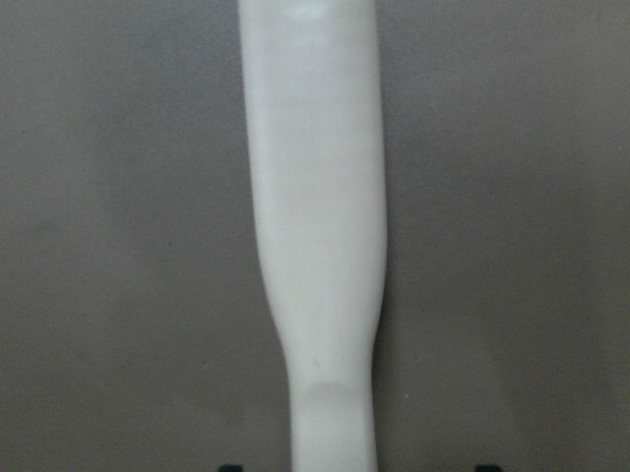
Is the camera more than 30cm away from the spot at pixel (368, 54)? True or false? false
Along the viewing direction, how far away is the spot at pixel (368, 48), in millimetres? About 176mm.
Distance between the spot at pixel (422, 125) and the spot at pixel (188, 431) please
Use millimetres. Roughly 161mm in a straight line.
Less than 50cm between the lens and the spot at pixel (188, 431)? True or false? true
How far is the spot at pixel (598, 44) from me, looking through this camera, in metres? It's about 0.180m away.
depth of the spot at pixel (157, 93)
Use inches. That's 7.5in.
